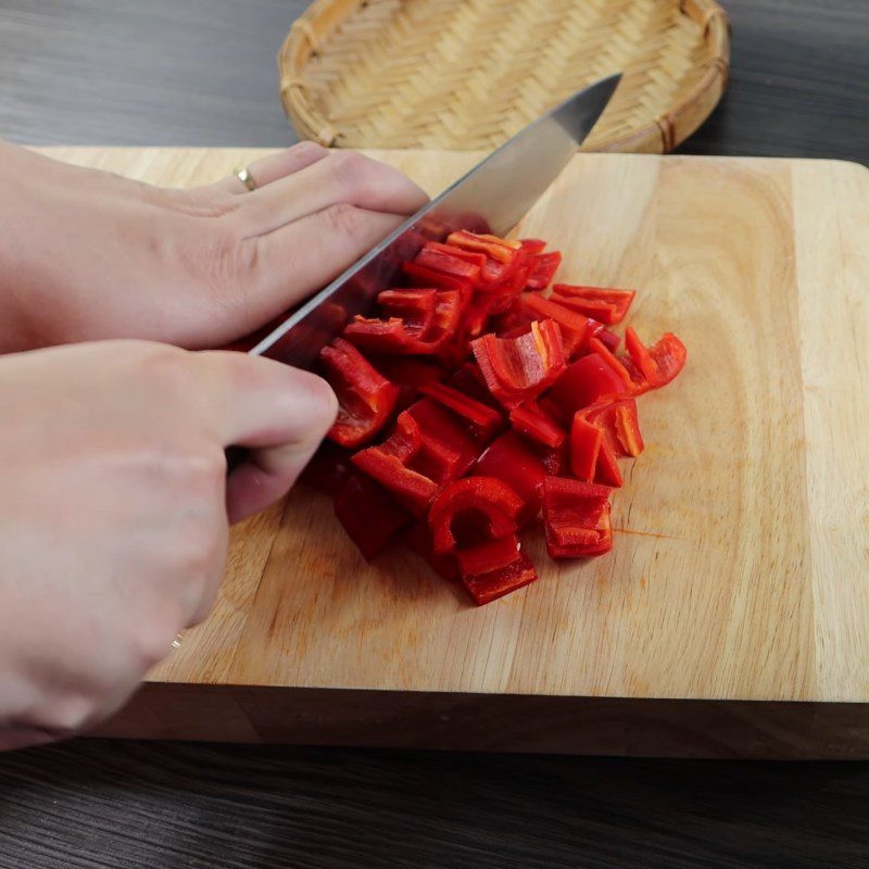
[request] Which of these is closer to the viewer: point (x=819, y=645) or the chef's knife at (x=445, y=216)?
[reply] point (x=819, y=645)
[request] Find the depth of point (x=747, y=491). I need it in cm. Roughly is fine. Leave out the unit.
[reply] 53
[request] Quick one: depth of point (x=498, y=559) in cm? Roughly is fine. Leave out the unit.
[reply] 51
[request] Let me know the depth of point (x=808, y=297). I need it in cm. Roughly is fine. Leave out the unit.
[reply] 58
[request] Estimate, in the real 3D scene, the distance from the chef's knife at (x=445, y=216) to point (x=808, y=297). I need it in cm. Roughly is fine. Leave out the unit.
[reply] 14
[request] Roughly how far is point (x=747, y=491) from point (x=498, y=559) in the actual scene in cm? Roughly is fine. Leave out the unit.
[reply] 9
